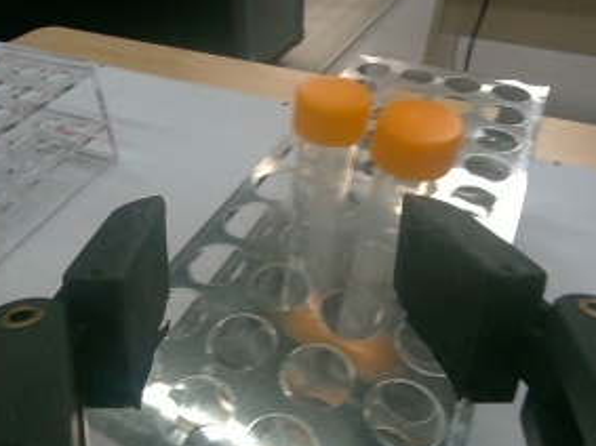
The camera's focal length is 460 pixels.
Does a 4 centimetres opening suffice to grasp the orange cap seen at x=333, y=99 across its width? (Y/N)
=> Y
